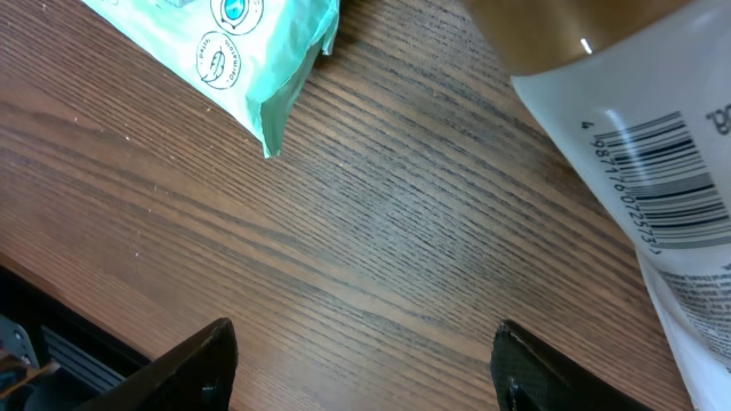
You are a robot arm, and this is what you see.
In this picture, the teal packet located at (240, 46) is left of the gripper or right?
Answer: left
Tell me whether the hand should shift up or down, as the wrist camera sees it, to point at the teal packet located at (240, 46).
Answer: up
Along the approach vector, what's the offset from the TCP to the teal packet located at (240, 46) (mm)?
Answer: 30
